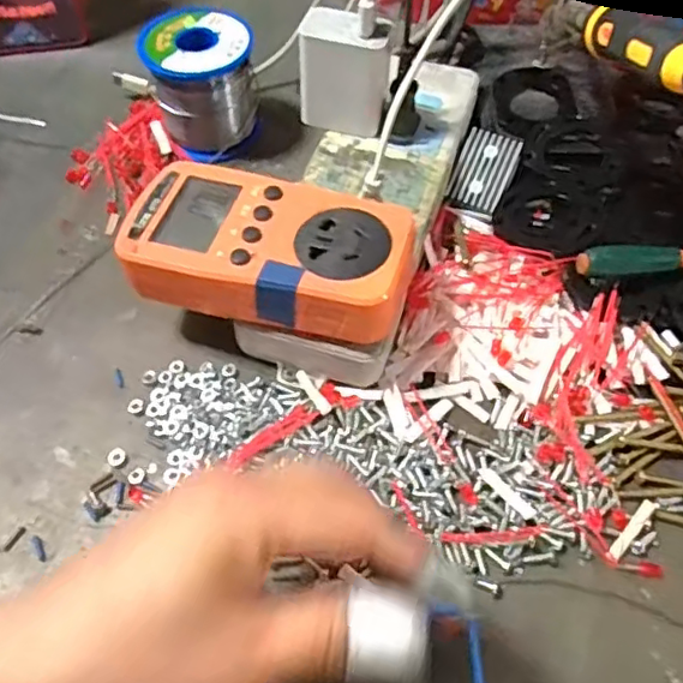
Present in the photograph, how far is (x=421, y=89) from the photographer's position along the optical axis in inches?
16.09

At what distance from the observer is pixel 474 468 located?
303 millimetres

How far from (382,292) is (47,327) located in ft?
0.606

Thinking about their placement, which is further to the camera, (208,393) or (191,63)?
(191,63)

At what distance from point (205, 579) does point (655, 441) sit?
0.749 feet

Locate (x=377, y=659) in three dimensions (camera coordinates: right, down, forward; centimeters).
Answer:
(1.0, 8.5, 17.8)

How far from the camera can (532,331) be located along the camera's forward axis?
1.102ft

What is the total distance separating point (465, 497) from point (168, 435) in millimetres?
138

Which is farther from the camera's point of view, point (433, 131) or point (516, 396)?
point (433, 131)

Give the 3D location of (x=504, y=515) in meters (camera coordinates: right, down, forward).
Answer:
(0.071, 0.075, 0.291)

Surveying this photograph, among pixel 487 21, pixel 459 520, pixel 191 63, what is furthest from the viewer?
pixel 487 21

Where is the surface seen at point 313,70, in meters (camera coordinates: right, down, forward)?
(-0.015, -0.146, 0.362)

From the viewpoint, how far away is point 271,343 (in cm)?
32.0

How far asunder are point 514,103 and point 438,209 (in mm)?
105

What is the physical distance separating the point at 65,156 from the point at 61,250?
75 mm

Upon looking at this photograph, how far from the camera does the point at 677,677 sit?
25.9cm

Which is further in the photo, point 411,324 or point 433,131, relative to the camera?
point 433,131

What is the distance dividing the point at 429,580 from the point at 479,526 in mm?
103

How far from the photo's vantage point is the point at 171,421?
31.5cm

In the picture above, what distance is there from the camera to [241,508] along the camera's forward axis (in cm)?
18.0

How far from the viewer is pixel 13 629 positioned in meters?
0.171

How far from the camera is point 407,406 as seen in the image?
318 millimetres

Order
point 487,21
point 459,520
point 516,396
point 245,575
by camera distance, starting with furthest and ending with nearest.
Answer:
point 487,21 → point 516,396 → point 459,520 → point 245,575
